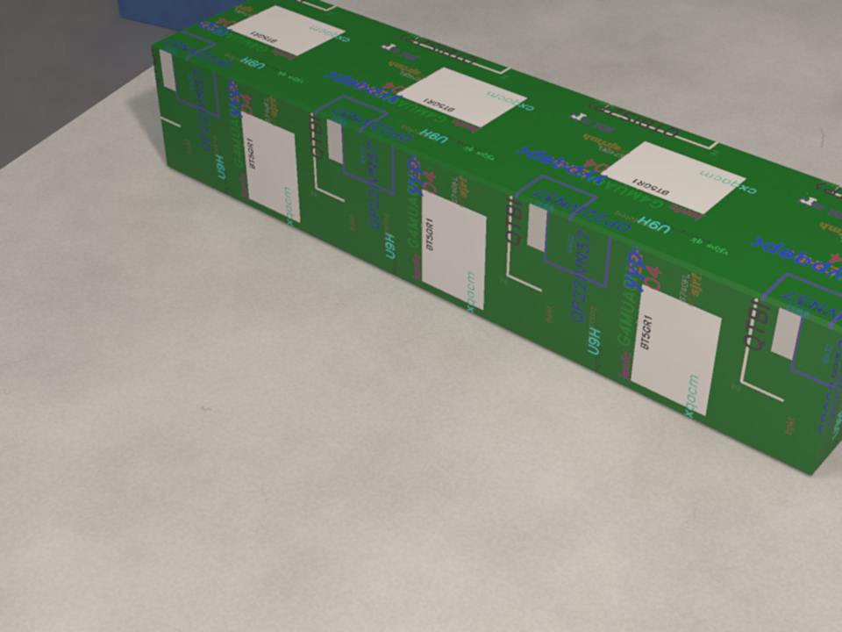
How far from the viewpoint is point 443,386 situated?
0.282 m

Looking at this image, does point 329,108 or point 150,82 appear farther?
point 150,82

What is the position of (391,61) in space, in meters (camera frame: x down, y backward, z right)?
(-0.061, -0.323, -0.007)

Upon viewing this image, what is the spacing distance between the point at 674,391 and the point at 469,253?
0.178ft

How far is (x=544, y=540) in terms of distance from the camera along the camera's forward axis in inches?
9.71

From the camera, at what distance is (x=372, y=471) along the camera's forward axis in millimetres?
261

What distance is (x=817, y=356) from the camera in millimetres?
244

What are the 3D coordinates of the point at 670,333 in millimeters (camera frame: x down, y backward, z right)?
(3, -265, 49)

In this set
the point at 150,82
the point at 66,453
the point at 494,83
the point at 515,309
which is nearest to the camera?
the point at 66,453

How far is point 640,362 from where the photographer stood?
27.4 cm

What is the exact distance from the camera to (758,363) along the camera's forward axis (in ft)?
0.834

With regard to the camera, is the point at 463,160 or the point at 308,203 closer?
the point at 463,160

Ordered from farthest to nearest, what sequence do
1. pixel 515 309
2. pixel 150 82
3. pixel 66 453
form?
pixel 150 82
pixel 515 309
pixel 66 453

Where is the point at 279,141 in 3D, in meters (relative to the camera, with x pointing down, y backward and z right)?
(-0.041, -0.317, -0.034)

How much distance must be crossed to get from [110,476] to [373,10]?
22.0cm

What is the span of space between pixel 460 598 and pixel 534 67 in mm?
207

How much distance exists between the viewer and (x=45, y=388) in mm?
282

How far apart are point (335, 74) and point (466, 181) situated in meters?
0.055

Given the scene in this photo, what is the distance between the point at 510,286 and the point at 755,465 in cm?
6.4

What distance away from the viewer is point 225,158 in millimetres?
334

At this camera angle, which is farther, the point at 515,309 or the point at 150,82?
the point at 150,82

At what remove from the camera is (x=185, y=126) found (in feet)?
1.112

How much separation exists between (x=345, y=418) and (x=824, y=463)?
9.6 cm
